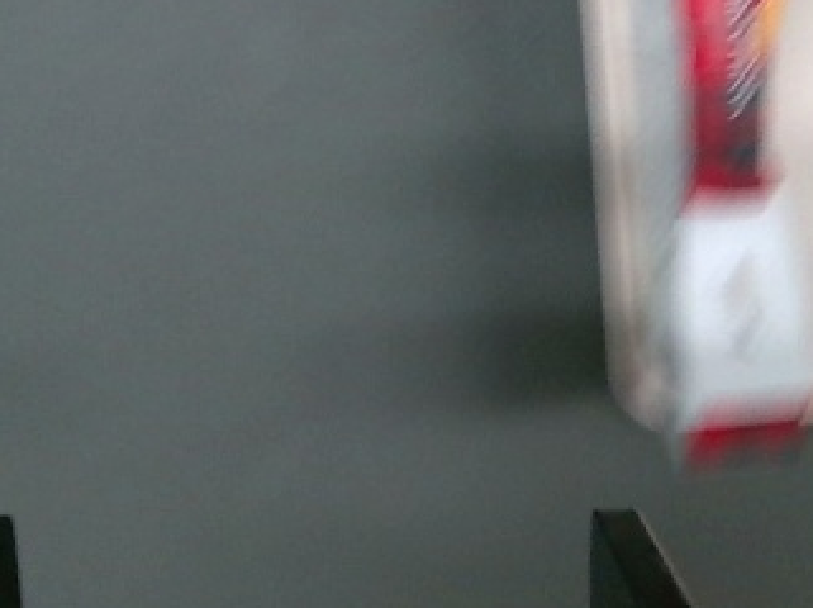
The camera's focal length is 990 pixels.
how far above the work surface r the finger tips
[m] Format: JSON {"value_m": 0.269}
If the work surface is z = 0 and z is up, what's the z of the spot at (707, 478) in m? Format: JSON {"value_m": 0.000}
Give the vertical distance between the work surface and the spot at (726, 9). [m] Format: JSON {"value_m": 0.073}
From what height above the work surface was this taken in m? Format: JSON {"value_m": 0.420}
